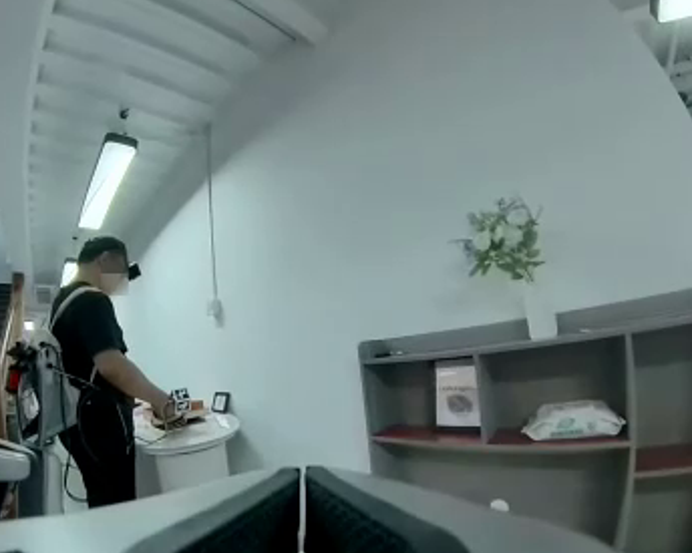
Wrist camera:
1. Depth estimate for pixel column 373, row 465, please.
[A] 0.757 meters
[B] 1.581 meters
[A]
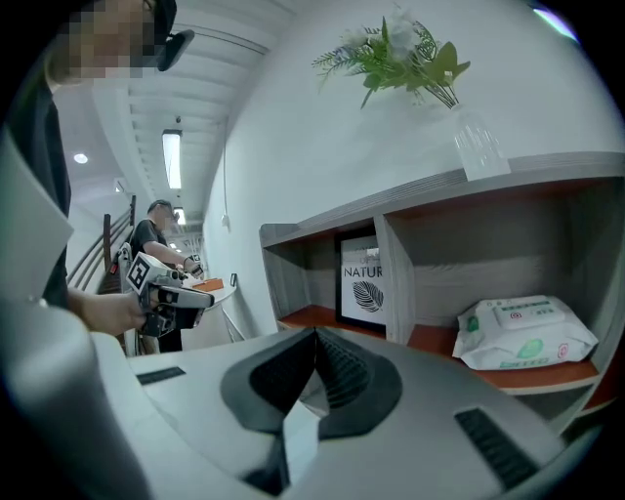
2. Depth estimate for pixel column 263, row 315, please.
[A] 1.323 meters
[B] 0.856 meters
[B]
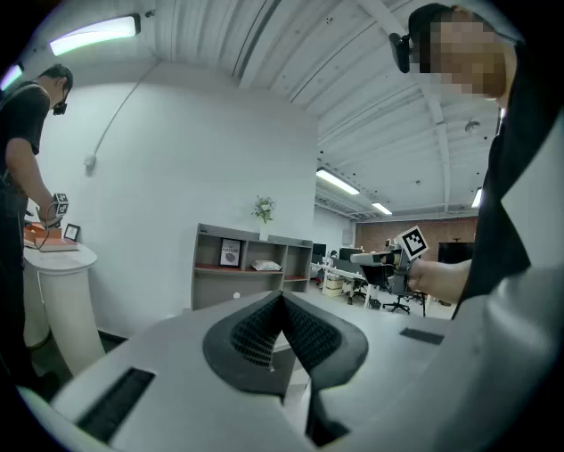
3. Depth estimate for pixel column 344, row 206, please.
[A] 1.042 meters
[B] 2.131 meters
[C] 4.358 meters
[C]
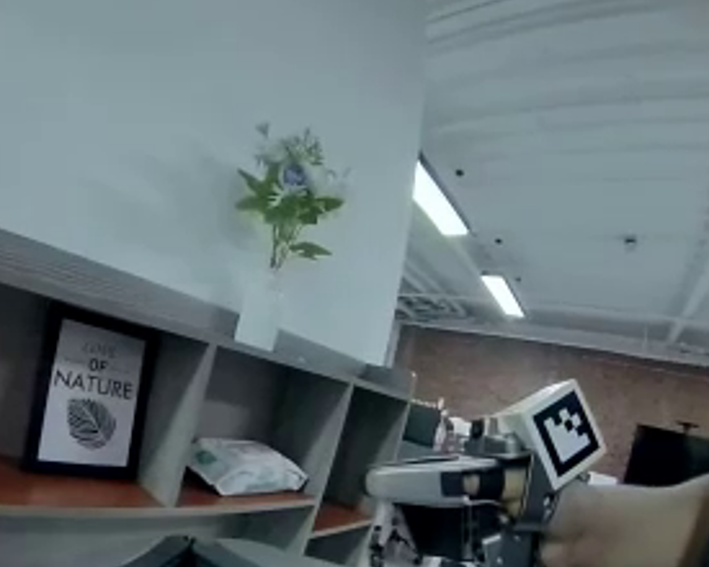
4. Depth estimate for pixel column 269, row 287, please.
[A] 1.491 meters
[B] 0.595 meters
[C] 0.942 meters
[B]
